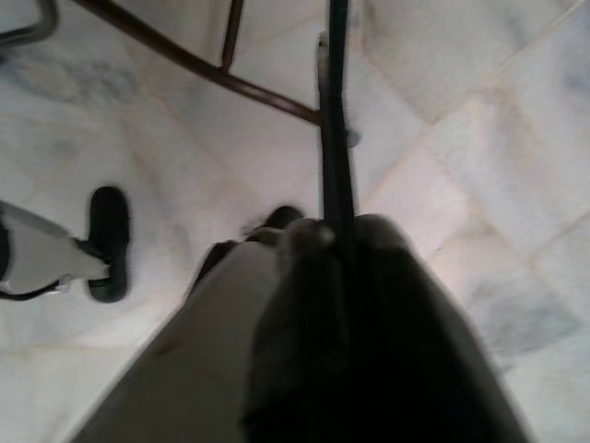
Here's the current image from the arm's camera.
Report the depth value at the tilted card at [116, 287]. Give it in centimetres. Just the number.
Can't see any tilted card.
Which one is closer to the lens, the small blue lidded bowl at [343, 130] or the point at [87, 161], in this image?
No small blue lidded bowl in view.
